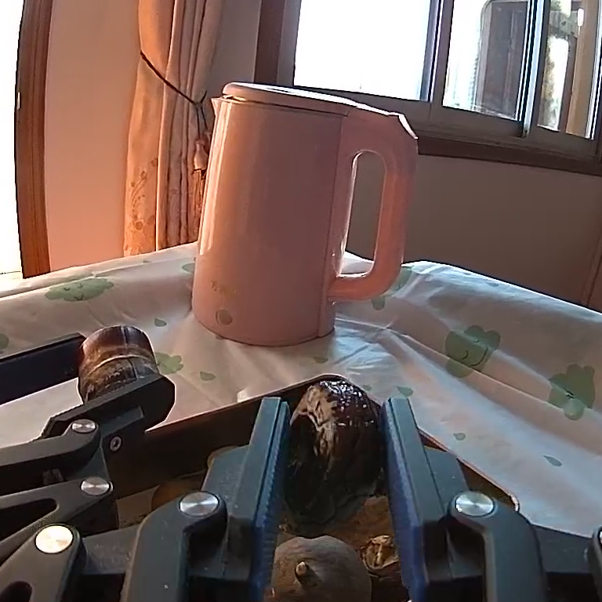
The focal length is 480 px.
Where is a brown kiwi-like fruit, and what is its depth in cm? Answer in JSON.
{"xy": [317, 598], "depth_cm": 15.4}
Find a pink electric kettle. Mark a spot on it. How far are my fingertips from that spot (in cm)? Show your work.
Where the fingertips would meet: pixel (334, 420), depth: about 12.9 cm
Pink electric kettle: pixel (270, 280), depth: about 40.6 cm
Ahead = object depth - fingertip depth = 40.6 - 12.9 = 27.7 cm
Right of the fingertips: about -5.2 cm
Down from the fingertips: about -4.3 cm
Total distance = sqrt(ahead^2 + right^2 + down^2) = sqrt(27.7^2 + (-5.2)^2 + (-4.3)^2) = 28.5 cm
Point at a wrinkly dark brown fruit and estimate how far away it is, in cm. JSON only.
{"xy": [335, 471], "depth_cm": 10.6}
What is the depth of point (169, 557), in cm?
6.3
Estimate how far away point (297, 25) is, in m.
1.07
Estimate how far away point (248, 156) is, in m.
0.37
